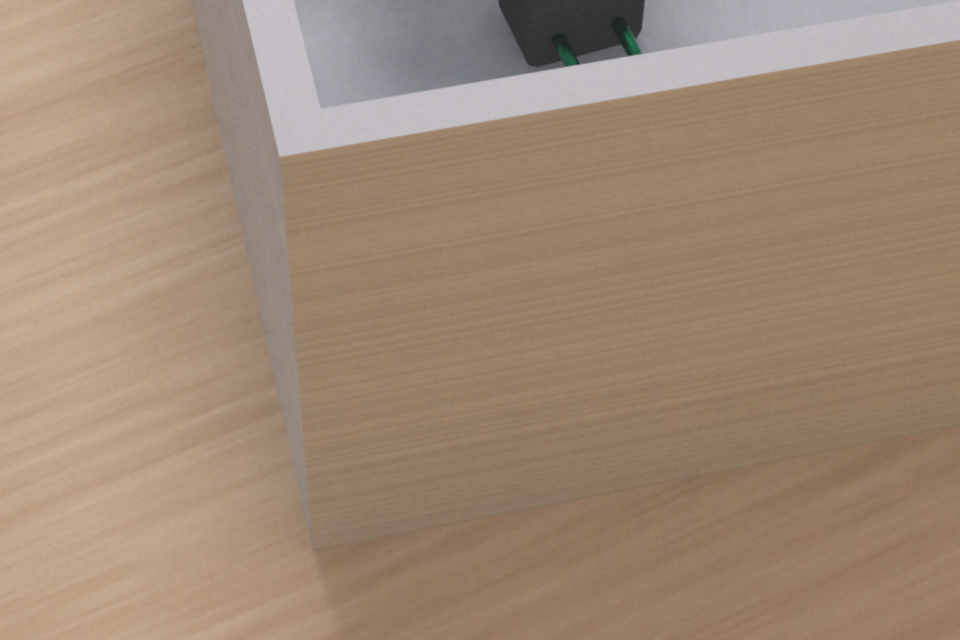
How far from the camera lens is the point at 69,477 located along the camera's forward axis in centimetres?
67.4

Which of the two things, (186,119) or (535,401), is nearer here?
(535,401)

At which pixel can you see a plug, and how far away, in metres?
(572, 27), 0.743 metres

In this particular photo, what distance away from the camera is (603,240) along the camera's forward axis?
0.575 metres

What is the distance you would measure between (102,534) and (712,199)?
199 millimetres

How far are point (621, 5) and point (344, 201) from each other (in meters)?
0.226

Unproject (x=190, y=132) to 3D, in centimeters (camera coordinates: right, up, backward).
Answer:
(-8.6, 5.6, -74.2)

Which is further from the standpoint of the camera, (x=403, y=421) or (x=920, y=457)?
(x=920, y=457)

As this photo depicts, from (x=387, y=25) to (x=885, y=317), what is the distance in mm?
206

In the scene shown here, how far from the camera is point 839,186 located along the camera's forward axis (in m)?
0.579

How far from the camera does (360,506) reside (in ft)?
2.129

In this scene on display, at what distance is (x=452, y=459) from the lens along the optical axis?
2.100 feet

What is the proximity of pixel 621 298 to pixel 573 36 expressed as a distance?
170mm

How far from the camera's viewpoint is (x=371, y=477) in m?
0.638

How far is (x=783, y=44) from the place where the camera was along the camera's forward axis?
0.542m

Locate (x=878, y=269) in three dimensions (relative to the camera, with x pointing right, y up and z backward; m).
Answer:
(0.098, 0.012, -0.612)

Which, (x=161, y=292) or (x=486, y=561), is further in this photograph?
(x=161, y=292)

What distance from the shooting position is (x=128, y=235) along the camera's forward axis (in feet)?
2.363
